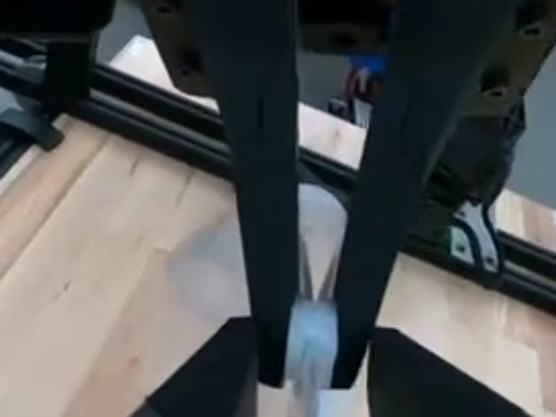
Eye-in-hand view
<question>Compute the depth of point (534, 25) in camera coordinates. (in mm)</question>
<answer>Maybe 117 mm.</answer>
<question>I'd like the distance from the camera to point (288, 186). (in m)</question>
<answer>Estimated at 0.112 m.</answer>
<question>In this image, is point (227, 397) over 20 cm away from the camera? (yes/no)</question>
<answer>no</answer>
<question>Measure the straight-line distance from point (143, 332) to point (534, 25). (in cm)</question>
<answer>About 40.6 cm.</answer>
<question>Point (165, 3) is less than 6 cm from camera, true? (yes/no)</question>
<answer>no</answer>
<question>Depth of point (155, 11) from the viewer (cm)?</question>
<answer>That's 12.5 cm.</answer>
